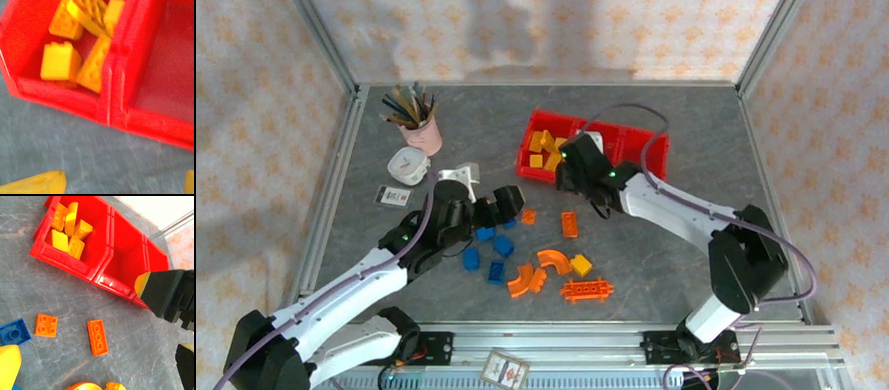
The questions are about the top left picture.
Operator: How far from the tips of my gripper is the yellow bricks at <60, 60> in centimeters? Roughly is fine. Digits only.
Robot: 16
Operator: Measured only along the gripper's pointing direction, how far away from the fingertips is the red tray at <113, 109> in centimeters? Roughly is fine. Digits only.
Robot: 9
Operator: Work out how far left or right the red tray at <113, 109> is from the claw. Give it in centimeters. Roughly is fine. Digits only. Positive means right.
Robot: -1
